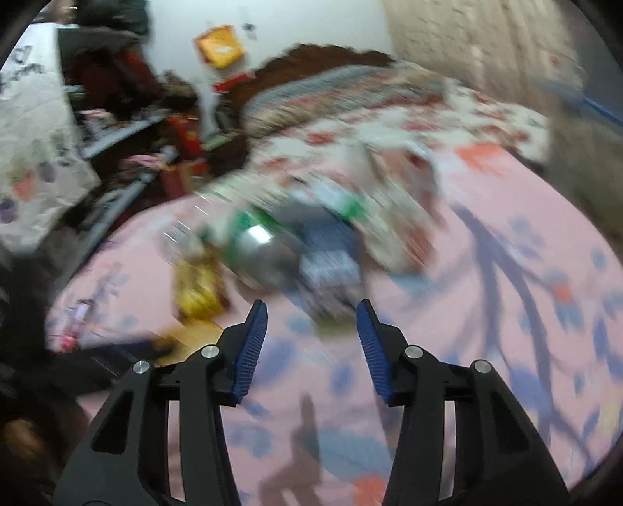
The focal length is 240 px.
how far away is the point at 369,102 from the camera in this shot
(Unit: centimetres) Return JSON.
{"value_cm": 124.5}
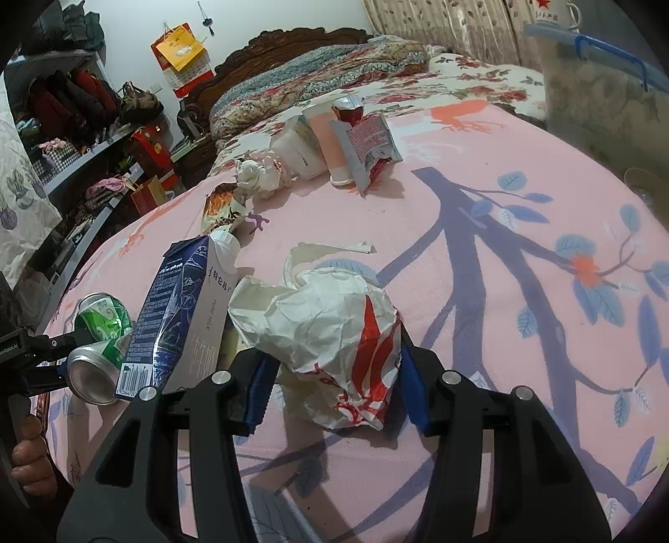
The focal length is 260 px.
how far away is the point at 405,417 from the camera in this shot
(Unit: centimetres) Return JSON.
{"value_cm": 10.1}
